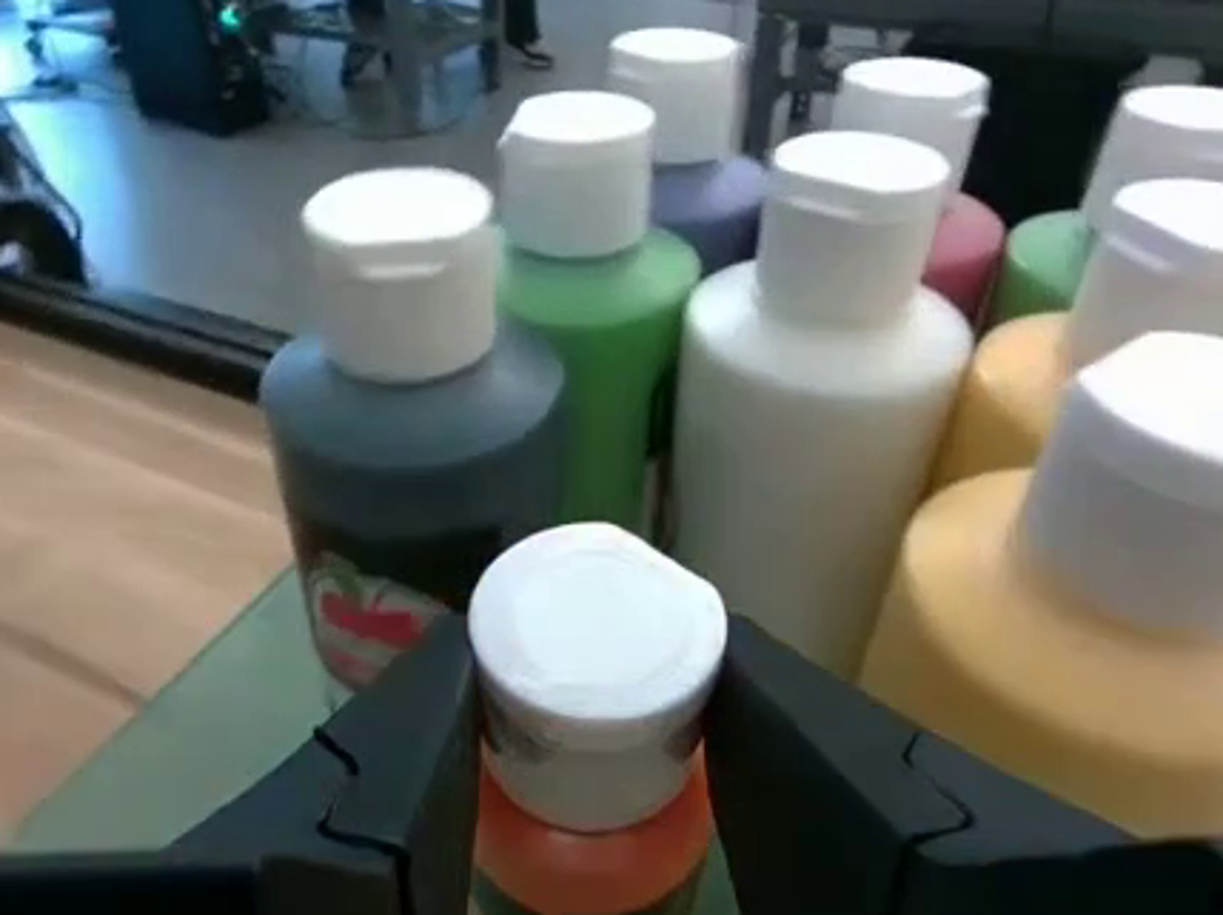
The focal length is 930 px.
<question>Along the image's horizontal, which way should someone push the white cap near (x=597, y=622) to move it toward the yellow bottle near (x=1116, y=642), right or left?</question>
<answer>right</answer>
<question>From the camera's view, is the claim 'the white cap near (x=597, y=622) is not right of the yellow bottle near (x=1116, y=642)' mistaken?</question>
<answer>no</answer>
